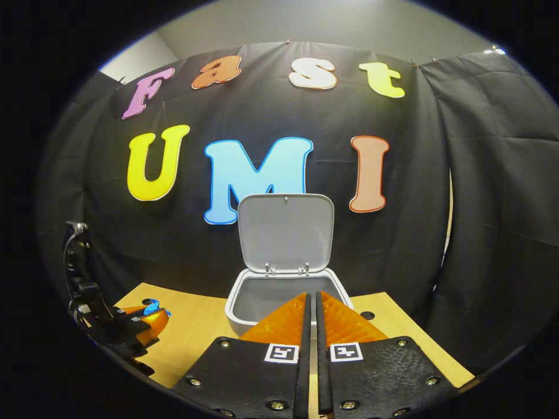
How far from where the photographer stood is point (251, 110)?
1.778ft

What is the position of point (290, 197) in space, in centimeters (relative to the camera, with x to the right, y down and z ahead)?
(2.1, -2.5, 34.6)

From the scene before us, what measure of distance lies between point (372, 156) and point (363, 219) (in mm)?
246

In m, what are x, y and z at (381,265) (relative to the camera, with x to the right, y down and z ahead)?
(0.388, 0.249, 0.609)

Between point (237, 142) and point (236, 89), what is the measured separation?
0.266m

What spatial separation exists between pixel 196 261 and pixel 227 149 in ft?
1.452

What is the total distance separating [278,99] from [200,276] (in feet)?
2.514

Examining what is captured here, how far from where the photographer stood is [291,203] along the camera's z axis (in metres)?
0.351

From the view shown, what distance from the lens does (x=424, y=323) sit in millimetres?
521

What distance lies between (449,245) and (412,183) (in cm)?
33.9

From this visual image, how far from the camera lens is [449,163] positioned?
489 millimetres

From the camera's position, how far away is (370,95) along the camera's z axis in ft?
1.750

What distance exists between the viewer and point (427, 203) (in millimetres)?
548

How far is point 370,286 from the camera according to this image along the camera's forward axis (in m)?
0.621

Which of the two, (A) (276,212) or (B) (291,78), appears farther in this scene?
(B) (291,78)

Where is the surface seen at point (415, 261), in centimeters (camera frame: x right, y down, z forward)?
(54.3, 24.3, 57.9)

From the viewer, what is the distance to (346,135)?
54.4 centimetres

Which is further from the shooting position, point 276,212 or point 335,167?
point 335,167

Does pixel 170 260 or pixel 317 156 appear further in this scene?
pixel 170 260

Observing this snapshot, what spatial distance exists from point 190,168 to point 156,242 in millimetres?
347

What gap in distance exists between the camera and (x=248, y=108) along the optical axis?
1.778 feet
